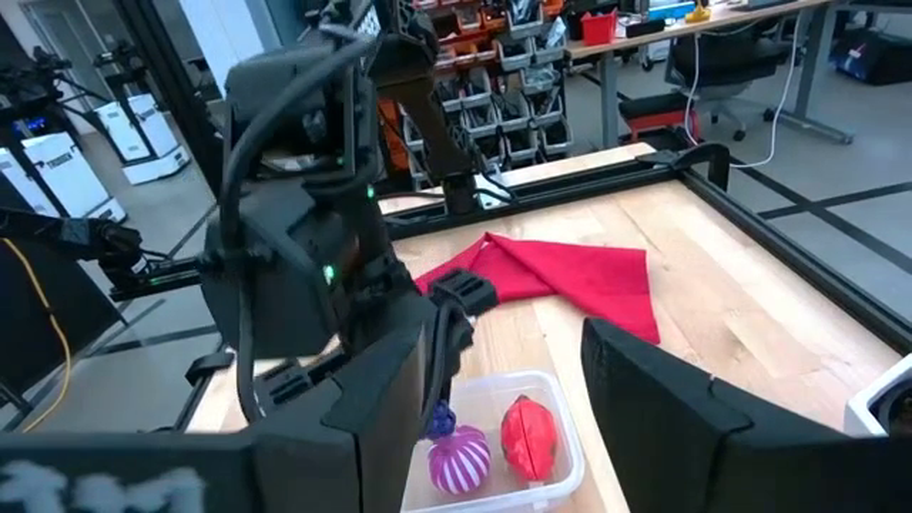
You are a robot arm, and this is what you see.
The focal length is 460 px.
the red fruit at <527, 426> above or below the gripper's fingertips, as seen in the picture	below
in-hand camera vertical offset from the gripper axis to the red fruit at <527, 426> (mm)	208 down
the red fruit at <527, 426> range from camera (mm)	376
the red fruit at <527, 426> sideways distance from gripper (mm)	47 to the right
